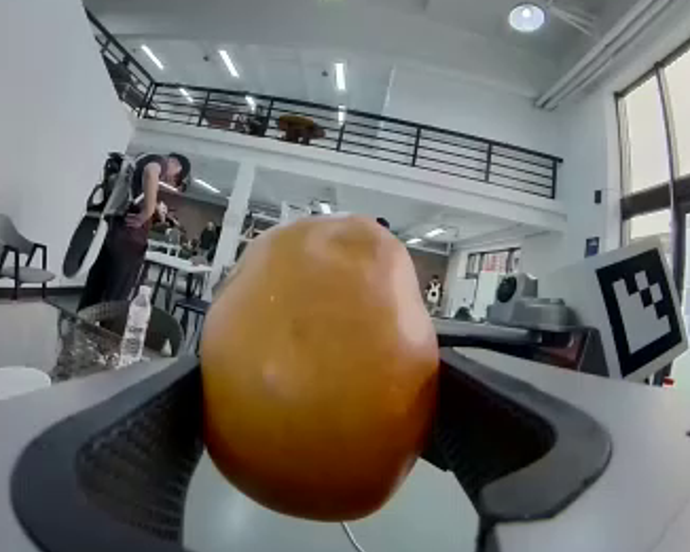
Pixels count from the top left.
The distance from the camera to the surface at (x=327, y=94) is 6.8 m.
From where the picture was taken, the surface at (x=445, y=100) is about 4.9 m away.
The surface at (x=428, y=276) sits 8.9 m from the camera.
